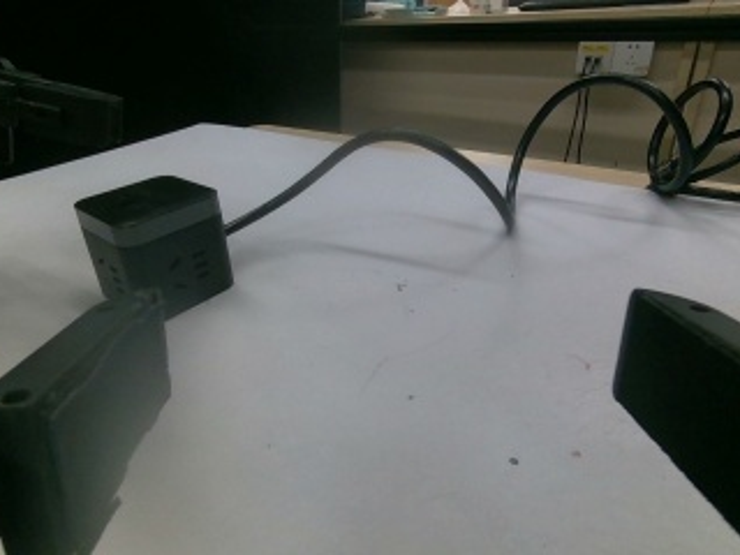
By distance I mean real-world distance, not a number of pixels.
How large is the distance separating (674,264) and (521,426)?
6.29 inches

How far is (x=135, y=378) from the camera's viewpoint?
80mm

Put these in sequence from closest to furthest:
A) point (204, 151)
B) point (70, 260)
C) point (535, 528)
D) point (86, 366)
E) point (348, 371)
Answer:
point (86, 366) < point (535, 528) < point (348, 371) < point (70, 260) < point (204, 151)

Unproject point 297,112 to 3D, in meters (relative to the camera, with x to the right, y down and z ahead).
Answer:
(-0.177, -0.398, 1.201)

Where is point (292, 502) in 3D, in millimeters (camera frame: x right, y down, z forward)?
(-25, 73, 162)

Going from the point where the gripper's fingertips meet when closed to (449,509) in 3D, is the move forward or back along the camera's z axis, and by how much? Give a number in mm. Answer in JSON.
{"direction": "forward", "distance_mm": 46}

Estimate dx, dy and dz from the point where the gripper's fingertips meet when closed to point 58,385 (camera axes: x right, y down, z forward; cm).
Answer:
(-4.2, 0.7, -5.1)

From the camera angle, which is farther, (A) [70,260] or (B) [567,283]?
(A) [70,260]

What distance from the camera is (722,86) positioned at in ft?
1.145

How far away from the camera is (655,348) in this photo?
74 millimetres

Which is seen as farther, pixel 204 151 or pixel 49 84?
pixel 204 151

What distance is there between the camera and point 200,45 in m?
0.980

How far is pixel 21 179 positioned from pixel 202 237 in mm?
360

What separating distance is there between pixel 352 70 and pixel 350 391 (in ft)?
5.612

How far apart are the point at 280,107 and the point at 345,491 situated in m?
1.120

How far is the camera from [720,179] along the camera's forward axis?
1315 mm

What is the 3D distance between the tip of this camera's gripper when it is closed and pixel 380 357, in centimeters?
11.6

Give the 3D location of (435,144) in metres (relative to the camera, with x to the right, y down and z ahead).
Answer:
(0.036, -0.074, 0.282)

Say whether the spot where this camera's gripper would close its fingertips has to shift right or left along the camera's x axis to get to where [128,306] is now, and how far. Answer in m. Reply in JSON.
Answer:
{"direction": "left", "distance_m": 0.045}

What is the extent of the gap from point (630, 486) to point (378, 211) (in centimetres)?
25.1

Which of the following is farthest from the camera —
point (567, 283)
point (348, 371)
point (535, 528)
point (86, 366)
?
point (567, 283)

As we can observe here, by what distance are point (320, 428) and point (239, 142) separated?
44.8 centimetres

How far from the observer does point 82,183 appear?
467mm

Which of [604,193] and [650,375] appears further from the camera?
[604,193]

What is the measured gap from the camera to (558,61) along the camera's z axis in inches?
53.90

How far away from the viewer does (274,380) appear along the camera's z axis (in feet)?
0.702

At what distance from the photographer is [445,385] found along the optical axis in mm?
207
